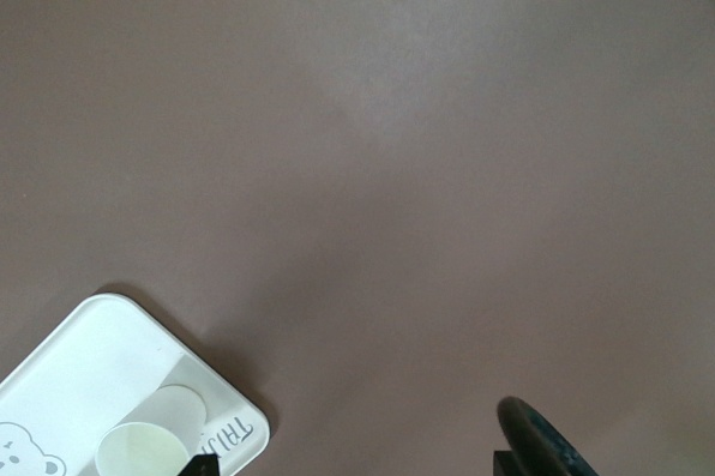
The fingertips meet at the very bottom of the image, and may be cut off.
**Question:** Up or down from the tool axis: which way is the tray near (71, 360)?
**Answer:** Down

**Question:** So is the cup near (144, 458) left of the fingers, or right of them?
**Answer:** Left

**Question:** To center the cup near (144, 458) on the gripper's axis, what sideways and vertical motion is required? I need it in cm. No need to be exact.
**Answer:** 19 centimetres to the left, then 11 centimetres down

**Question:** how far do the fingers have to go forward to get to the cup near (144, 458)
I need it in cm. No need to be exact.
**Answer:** 21 centimetres

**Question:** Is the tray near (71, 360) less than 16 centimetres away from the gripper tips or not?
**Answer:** No

